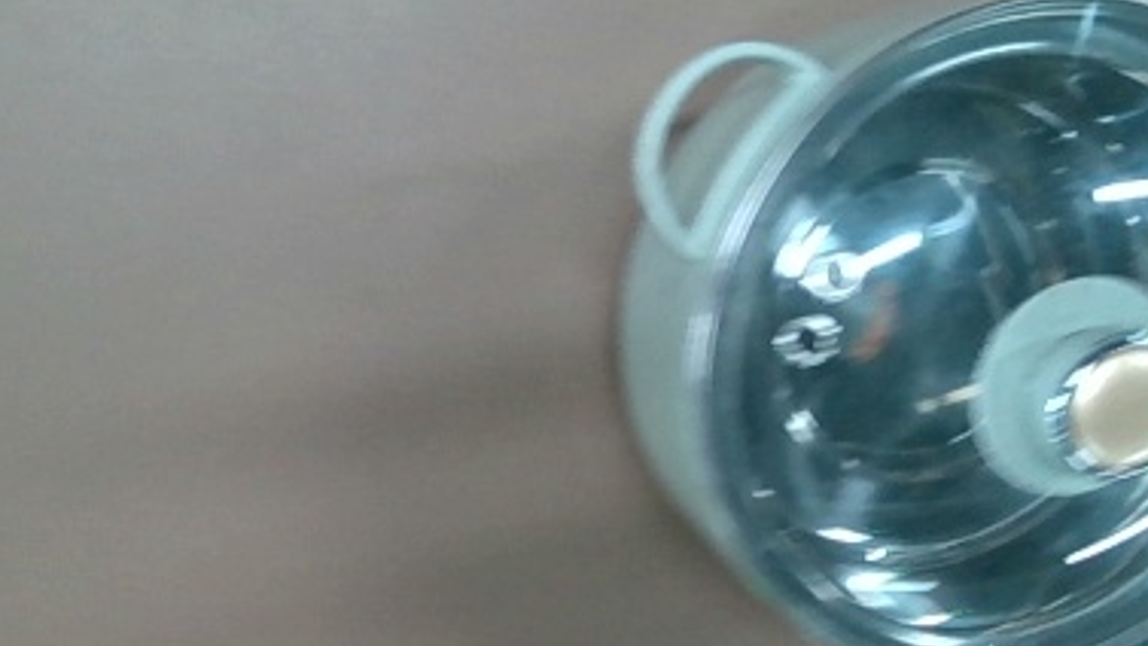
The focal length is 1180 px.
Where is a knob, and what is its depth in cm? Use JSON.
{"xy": [1131, 403], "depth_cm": 33.9}
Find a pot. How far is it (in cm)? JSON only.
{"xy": [1003, 358], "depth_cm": 35.6}
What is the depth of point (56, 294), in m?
0.473
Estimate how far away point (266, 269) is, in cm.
48.2
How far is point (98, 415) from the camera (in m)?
0.489
